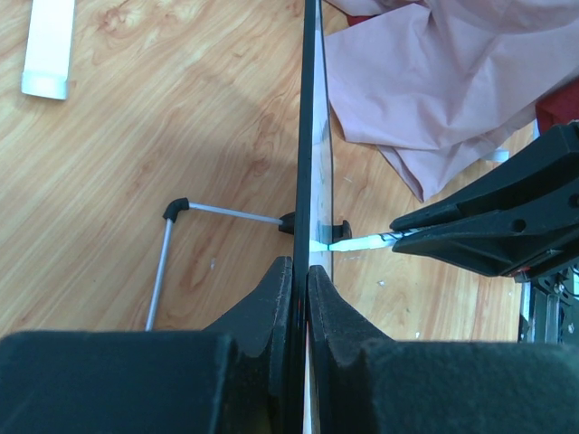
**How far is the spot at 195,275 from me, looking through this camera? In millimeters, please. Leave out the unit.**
321

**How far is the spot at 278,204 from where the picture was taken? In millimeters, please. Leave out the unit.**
380

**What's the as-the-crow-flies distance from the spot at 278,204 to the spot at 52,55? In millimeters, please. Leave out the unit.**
224

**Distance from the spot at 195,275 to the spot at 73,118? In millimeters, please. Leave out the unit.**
165

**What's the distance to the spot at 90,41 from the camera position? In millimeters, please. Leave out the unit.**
361

